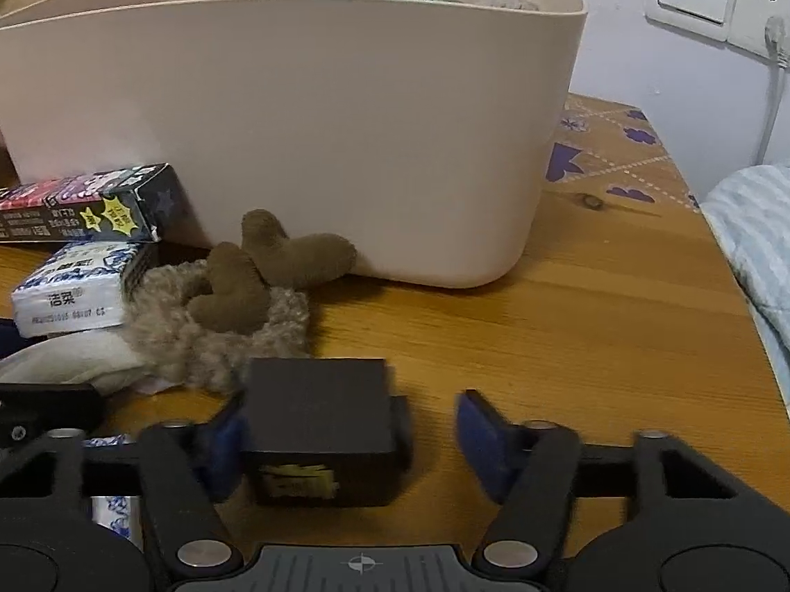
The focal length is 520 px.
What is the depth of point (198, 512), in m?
0.066
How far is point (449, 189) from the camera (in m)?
0.174
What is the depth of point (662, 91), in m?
0.408
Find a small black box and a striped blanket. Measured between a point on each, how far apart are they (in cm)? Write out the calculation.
Small black box: pixel (327, 439), depth ~ 11.3 cm
Striped blanket: pixel (789, 248), depth ~ 24.0 cm
Gap across the image ~ 28.0 cm
Depth gap = 24.0 - 11.3 = 12.7 cm
Straight-line distance = sqrt(gap across the image**2 + depth gap**2) = sqrt(28.0**2 + 12.7**2) = 30.7 cm
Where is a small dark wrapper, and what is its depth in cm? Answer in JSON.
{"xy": [122, 205], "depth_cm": 18.1}
